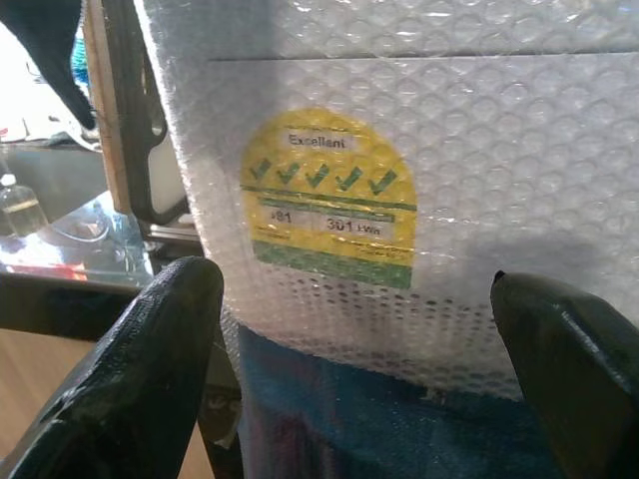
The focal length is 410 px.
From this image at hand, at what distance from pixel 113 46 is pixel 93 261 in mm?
275

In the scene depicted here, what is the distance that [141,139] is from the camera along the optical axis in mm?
345

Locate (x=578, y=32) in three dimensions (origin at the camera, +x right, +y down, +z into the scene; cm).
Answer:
(7.3, -6.1, 11.8)

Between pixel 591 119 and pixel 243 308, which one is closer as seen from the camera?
pixel 591 119

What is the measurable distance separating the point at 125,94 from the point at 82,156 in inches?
25.52

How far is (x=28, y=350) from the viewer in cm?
49.8

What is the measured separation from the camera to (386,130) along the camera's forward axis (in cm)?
14.7

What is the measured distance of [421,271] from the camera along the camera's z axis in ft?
0.59

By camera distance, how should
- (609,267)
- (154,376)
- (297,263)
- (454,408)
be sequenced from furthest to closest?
(454,408) → (297,263) → (609,267) → (154,376)

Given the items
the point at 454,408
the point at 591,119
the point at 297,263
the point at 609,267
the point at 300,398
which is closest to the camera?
the point at 591,119

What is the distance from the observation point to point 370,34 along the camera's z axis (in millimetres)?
132

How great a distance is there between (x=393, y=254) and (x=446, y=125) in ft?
0.20

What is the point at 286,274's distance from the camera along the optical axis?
214mm

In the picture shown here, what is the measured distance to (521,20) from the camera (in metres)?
0.12

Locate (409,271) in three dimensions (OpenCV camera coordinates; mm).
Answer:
(38, 14, 182)

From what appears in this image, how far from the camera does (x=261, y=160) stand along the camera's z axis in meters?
0.17

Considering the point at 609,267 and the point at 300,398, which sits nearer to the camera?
the point at 609,267

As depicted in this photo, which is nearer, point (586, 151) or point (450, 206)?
point (586, 151)

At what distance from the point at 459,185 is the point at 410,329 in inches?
3.53

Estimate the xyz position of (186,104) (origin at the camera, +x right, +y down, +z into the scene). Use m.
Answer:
(-0.059, -0.058, 0.172)

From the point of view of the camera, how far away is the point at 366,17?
0.428ft

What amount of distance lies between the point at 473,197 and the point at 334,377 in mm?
157

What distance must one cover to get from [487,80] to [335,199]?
0.07 meters
